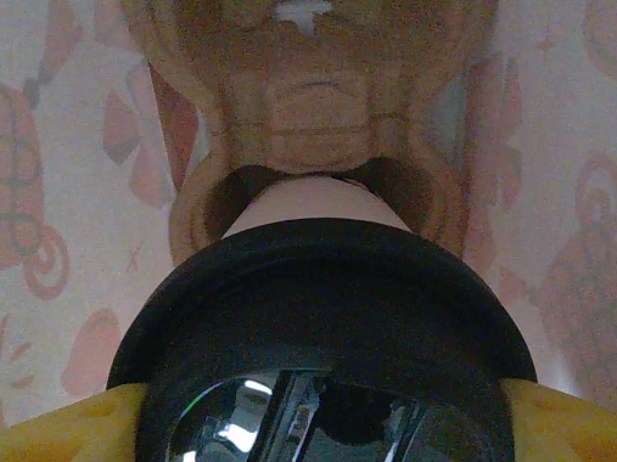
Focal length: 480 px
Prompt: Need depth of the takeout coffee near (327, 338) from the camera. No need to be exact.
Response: approximately 7 centimeters

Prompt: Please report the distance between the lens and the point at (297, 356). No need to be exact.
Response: approximately 7 centimeters

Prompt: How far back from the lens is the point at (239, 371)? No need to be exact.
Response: approximately 7 centimeters

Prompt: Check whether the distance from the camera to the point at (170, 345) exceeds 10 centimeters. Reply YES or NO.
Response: NO

